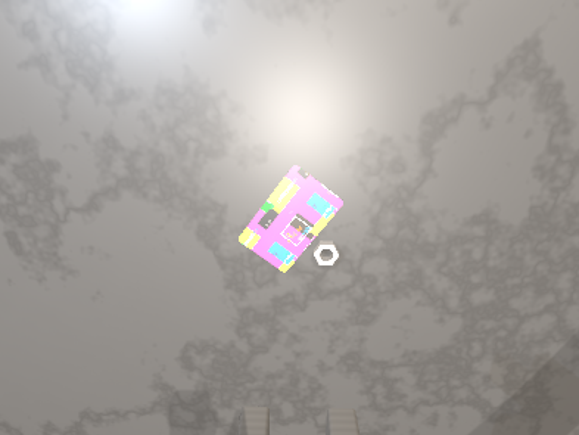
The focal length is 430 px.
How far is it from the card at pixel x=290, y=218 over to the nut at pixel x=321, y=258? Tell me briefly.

The distance is about 0.045 m.

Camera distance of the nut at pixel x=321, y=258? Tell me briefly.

Its depth is about 0.379 m.

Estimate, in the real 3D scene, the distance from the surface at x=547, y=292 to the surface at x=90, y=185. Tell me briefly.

About 0.424 m, straight-line.

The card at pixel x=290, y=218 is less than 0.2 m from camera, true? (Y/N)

N

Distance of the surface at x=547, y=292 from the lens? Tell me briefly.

Close to 0.388 m.

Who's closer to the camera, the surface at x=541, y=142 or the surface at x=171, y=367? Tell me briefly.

The surface at x=541, y=142 is nearer the lens.

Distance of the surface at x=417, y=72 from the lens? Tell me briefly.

Its depth is about 0.337 m.

